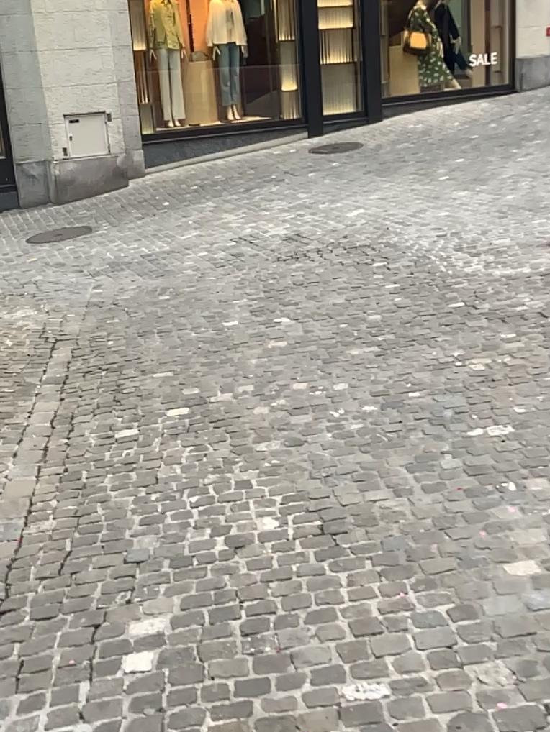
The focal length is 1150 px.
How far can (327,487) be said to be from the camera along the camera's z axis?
161 inches

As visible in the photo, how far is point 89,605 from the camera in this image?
11.2 feet

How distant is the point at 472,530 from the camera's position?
3570 millimetres

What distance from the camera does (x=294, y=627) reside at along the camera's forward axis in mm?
3112

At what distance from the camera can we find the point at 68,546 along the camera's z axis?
3876 millimetres

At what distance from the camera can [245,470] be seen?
14.4 ft

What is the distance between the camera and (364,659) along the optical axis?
2897 millimetres
